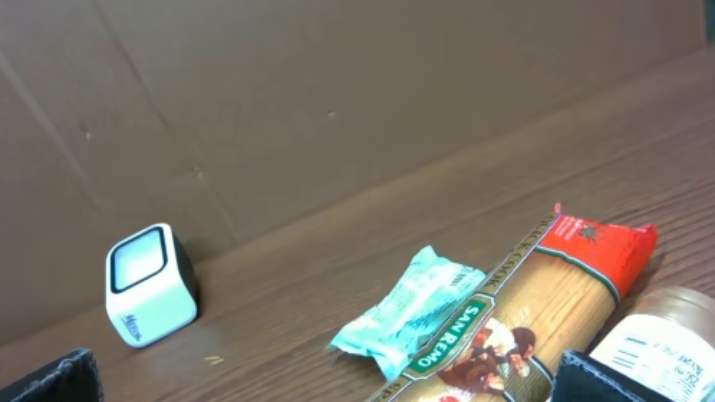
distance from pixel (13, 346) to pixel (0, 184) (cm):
25.6
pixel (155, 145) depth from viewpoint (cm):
59.2
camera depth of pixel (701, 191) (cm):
38.7
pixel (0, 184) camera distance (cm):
58.9
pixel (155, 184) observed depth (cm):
61.1
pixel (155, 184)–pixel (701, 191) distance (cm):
59.0
